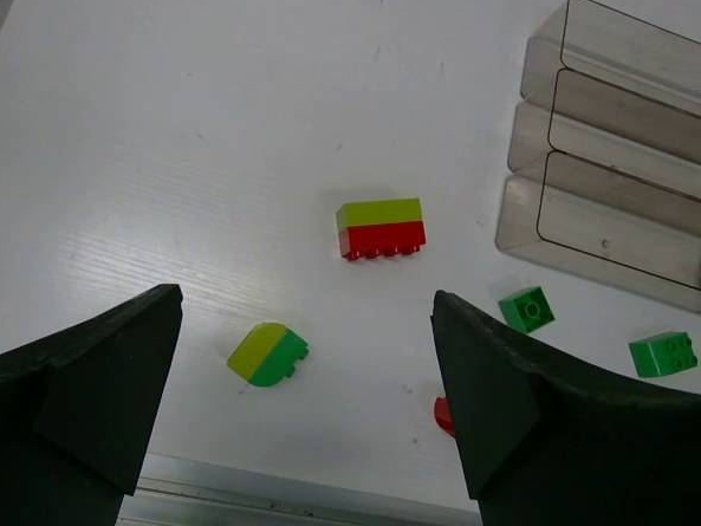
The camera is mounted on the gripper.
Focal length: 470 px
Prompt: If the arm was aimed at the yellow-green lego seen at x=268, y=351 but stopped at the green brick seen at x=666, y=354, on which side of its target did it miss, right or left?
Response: right

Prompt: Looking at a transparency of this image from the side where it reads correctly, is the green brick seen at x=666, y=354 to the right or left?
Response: right

